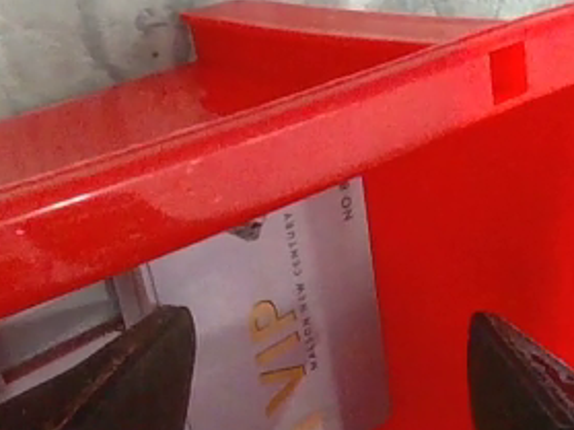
Q: Depth to point (217, 204), please.
A: 83 mm
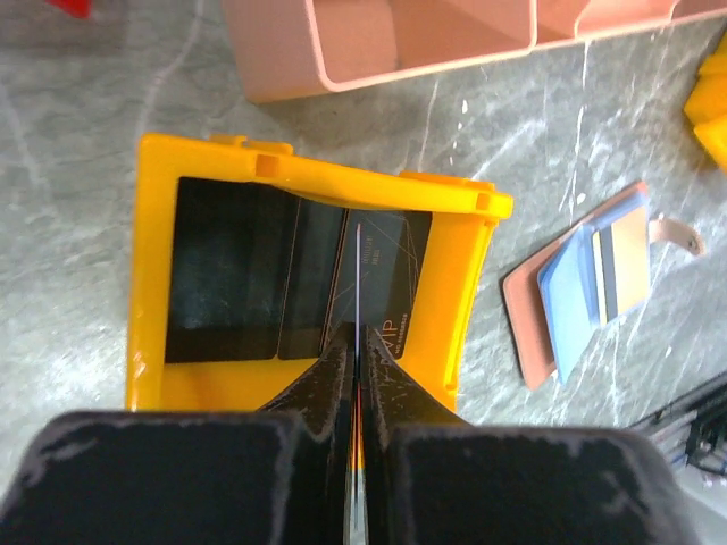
Q: Depth to point (191, 265), please.
A: 194 mm
